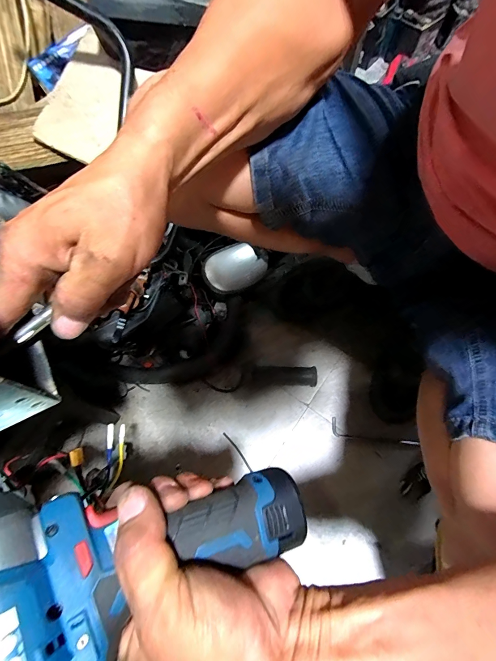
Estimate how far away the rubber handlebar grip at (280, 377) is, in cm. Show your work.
Edges: (250, 375), (317, 377)
True span ~ 12.1 cm
Span in pixels = sqrt((317 - 250)**2 + (377 - 375)**2) = 67 px
Focal length ~ 330 px
Distance from the camera = focal length * true span / span in pixels = 330 * 12.1 / 67 = 59.6 cm
